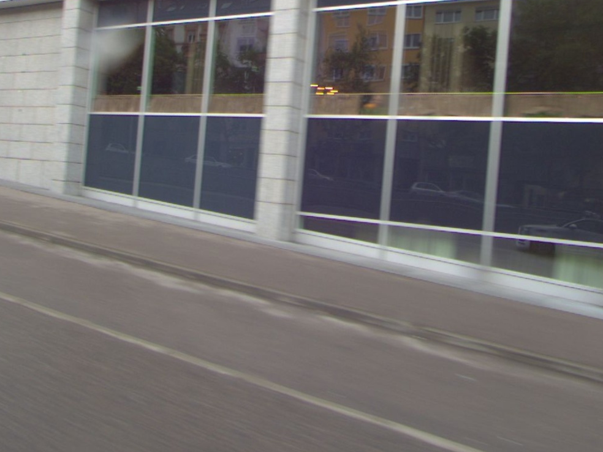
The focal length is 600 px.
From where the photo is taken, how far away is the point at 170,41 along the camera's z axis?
1752 cm

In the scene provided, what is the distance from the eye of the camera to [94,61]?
15256 mm

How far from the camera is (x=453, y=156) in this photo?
10.8 meters

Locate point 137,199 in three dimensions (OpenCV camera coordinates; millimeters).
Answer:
(-3976, -615, 14542)

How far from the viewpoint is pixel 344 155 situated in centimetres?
1186

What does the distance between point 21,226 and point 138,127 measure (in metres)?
5.13

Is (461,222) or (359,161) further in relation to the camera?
(359,161)

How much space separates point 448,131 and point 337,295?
4.60 m

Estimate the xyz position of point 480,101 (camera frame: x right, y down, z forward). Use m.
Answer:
(3.16, -2.12, 10.68)

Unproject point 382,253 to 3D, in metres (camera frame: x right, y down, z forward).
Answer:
(1.51, 0.49, 11.53)

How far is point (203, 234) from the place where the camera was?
36.9 ft

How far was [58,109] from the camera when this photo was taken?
1513cm

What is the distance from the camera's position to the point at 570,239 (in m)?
9.95

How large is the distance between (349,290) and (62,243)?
15.2ft

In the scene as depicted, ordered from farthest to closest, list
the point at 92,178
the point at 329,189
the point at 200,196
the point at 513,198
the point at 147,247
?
the point at 92,178
the point at 200,196
the point at 329,189
the point at 513,198
the point at 147,247

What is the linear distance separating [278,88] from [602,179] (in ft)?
19.7

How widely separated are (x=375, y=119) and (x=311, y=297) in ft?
16.7

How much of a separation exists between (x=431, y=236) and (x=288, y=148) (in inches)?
126

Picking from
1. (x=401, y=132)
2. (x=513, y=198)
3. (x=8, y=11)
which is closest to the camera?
(x=513, y=198)

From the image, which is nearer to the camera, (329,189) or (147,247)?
(147,247)

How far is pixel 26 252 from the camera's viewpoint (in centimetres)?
863

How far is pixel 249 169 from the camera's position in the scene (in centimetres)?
1295
